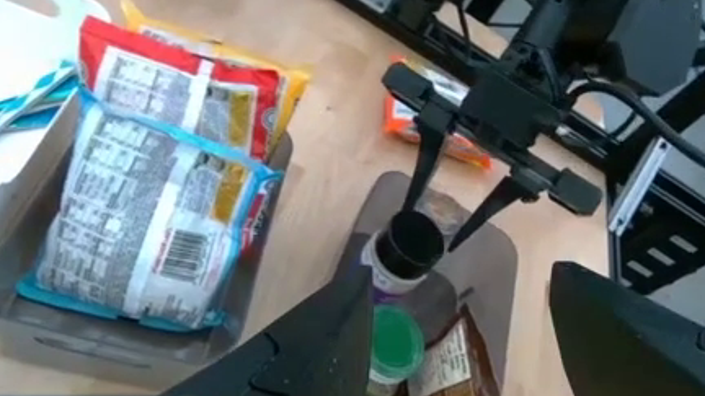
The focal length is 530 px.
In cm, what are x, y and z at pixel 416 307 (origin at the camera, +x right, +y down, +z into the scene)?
(5.9, 9.8, 47.3)

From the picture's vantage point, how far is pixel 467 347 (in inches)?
12.99

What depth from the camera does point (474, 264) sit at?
0.48 meters

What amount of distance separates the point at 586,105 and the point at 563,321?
822 mm

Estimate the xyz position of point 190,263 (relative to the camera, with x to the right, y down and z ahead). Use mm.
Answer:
(-98, 40, 337)

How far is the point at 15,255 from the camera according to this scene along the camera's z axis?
0.35m

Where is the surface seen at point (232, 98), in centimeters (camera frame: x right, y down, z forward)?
(-7.8, -6.6, 36.0)

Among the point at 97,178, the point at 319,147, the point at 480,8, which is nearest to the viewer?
the point at 97,178

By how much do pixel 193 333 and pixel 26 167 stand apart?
148 mm

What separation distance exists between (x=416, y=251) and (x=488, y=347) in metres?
0.11

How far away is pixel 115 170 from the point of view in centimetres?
31.3

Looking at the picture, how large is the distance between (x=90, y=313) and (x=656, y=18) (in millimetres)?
393

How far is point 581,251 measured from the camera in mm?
617

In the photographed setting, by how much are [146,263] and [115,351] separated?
5.2 cm

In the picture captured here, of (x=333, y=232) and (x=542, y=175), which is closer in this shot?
(x=542, y=175)

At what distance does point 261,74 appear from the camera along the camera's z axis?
364 mm

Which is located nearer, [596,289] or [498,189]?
[596,289]

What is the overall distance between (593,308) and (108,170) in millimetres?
291

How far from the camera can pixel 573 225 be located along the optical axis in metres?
0.64

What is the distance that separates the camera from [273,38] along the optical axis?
1.970ft

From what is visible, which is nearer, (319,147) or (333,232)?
(333,232)

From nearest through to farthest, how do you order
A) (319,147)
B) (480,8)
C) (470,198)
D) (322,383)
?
(322,383), (319,147), (470,198), (480,8)

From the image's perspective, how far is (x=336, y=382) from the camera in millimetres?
76
